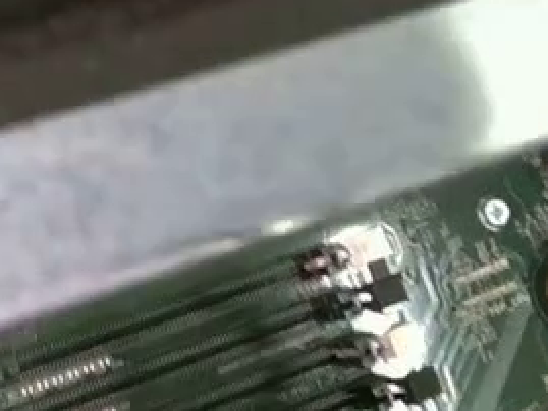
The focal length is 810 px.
Along the viewing direction, how far away is pixel <7, 379>?
About 164 millimeters.
Along the viewing direction, how far away is pixel <29, 289>?
About 27 millimeters.
Along the viewing direction, how far away is pixel <225, 381>?
About 175 millimeters.
Along the viewing direction, how far away is pixel <243, 397>?
About 176 millimeters.
Along the viewing direction, how far away is pixel <33, 397>?
About 165 millimeters.
Along the viewing direction, how far away is pixel <247, 302>?
About 179 millimeters.
what depth is pixel <508, 55> at
34 millimeters or so.
